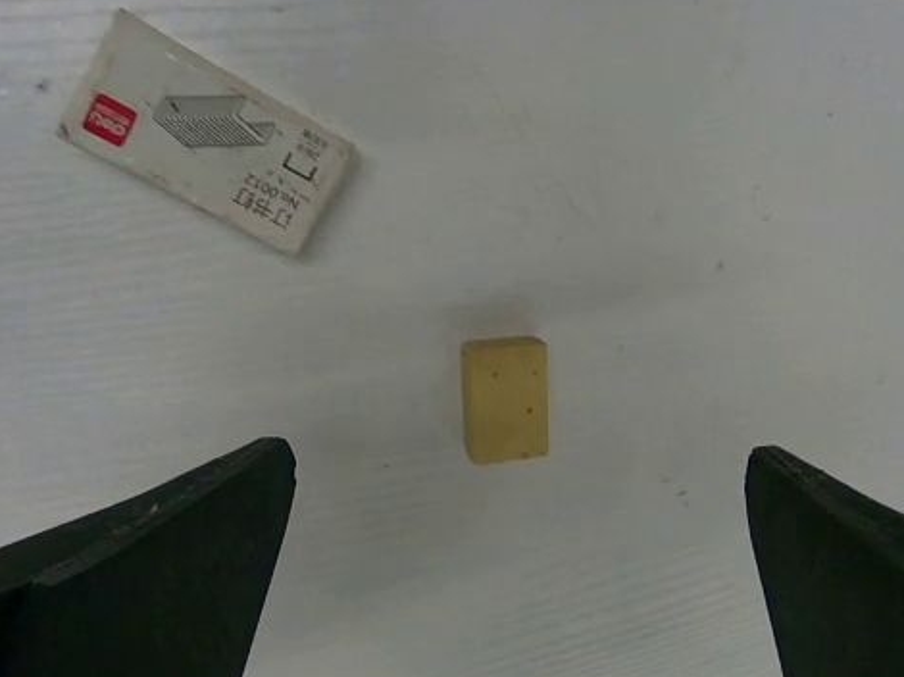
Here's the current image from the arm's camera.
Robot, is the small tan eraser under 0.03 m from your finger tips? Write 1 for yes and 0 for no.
0
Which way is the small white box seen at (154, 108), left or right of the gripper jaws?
left
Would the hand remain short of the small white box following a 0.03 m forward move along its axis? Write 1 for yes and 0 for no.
1
